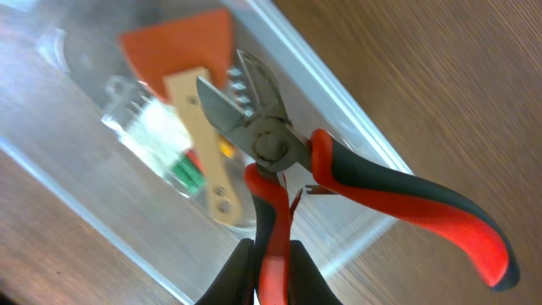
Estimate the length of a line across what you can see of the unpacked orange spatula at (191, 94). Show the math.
Actual size ≈ 17.6 cm
Edges: (173, 21), (224, 223)
Size in the image = √((224 − 173)² + (223 − 21)²) = 208 px
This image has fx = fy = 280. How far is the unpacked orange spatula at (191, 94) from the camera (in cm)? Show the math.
Depth = focal length × actual size ÷ size in the image = 280 × 17.6 ÷ 208 = 23.7 cm
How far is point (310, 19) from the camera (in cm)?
25.1
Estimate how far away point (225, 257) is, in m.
0.308
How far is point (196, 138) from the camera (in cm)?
22.5
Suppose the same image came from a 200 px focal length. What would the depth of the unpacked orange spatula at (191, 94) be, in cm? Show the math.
Depth = focal length × actual size ÷ size in the image = 200 × 17.6 ÷ 208 = 16.9 cm
